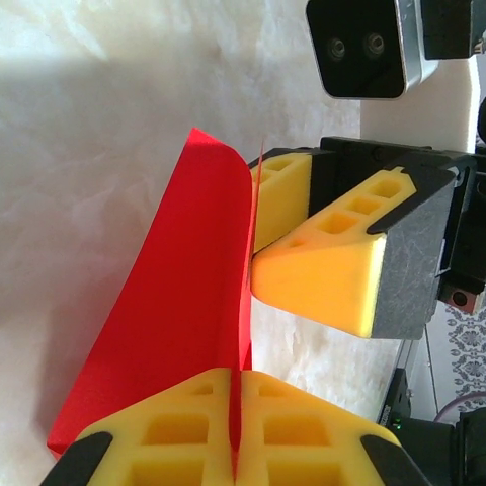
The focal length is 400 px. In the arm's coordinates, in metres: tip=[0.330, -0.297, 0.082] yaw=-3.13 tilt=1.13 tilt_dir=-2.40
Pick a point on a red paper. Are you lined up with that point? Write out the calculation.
Red paper: pixel (179, 304)
Spot straight below the gripper: (64, 371)
Error right in the image: about 0.023 m
Error up in the image: about 0.022 m
Image right, in the arm's axes = (cos(yaw), sin(yaw)) = (cos(-3.13), sin(-3.13)) = (-1.000, -0.012)
Image up, in the arm's axes = (-sin(yaw), cos(yaw)) = (0.012, -1.000)
Move = error right * image right + error up * image up = 0.023 * (-1.000, -0.012) + 0.022 * (0.012, -1.000) = (-0.023, -0.022) m
Goal = tip + move = (0.330, -0.297) + (-0.023, -0.022) = (0.307, -0.319) m
Distance to move = sqrt((-0.023)^2 + (-0.022)^2) = 0.032 m
Lined up (within 0.02 m)? 0.032 >= 0.02, so no
